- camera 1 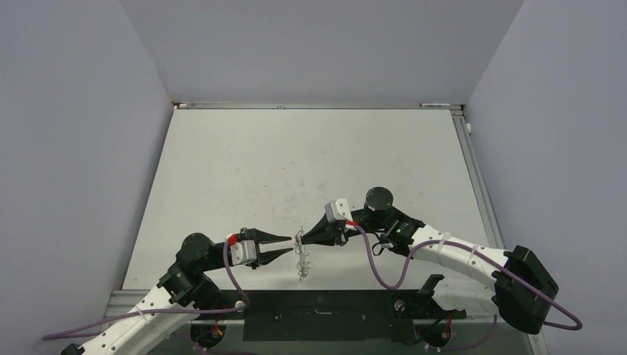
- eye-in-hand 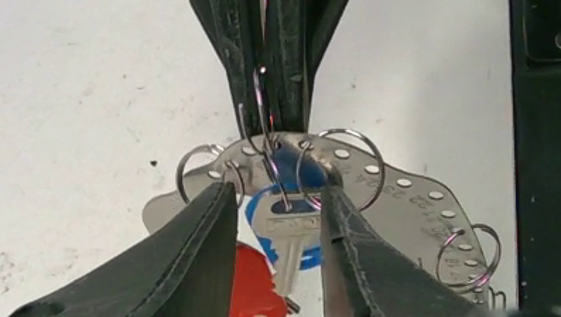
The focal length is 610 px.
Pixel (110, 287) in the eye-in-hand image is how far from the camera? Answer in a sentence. From where the picture was taken, pixel (110, 287) in the eye-in-hand image is about 8.4cm away.
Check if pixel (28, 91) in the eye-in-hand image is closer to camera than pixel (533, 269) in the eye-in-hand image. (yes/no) No.
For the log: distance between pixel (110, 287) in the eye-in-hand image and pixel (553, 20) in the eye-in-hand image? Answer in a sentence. Taking depth into account, pixel (110, 287) in the eye-in-hand image and pixel (553, 20) in the eye-in-hand image are 45.1cm apart.
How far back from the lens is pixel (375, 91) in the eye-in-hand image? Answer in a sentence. From the lens, pixel (375, 91) in the eye-in-hand image is about 46.6cm away.
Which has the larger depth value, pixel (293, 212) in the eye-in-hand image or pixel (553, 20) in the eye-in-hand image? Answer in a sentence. Of pixel (293, 212) in the eye-in-hand image and pixel (553, 20) in the eye-in-hand image, the one farther from the camera is pixel (553, 20) in the eye-in-hand image.
